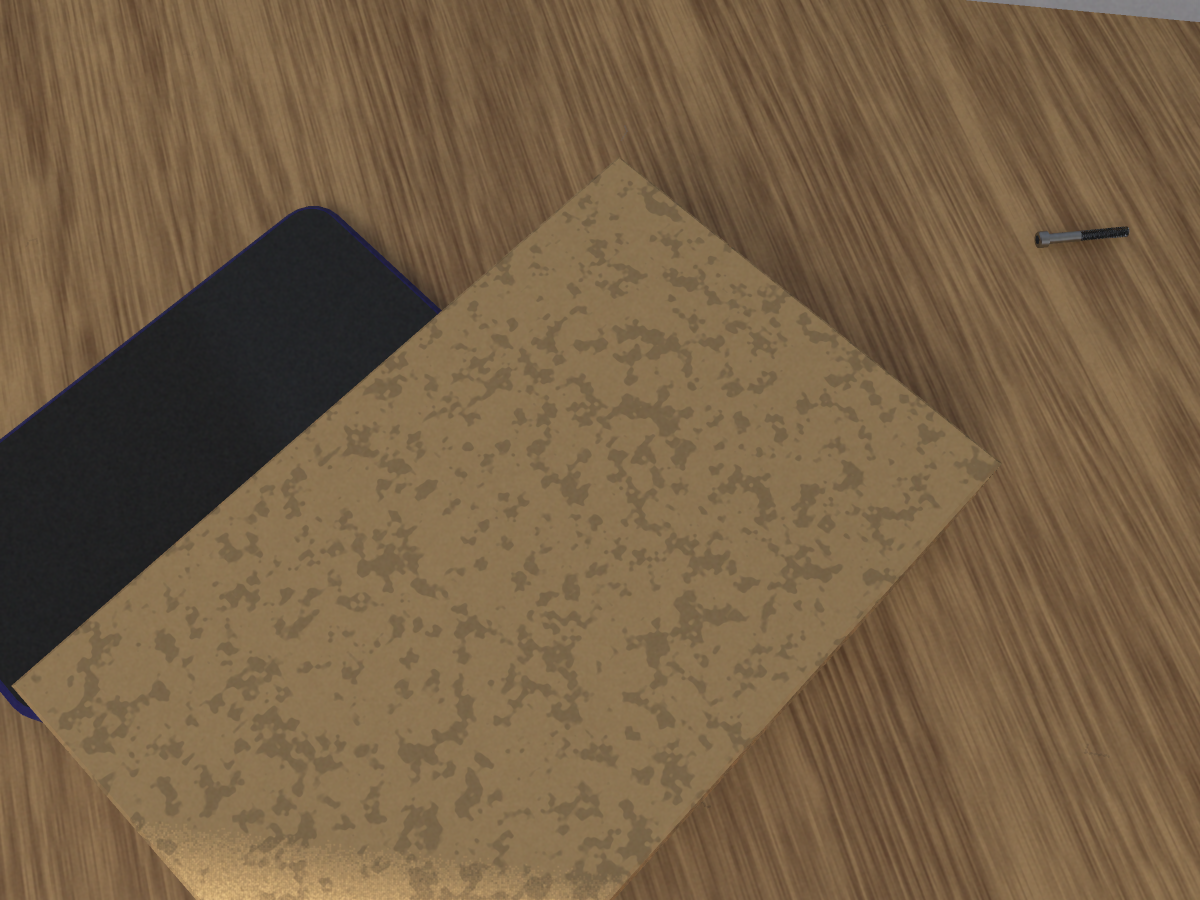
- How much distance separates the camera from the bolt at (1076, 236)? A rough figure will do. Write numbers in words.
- thirty-four centimetres
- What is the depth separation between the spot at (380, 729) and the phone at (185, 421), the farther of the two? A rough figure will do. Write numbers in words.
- six centimetres
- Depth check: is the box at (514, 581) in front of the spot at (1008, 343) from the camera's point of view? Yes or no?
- yes
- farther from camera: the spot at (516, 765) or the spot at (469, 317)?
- the spot at (469, 317)
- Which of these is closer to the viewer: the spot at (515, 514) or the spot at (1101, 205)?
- the spot at (515, 514)
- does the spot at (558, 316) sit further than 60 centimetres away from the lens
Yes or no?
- no
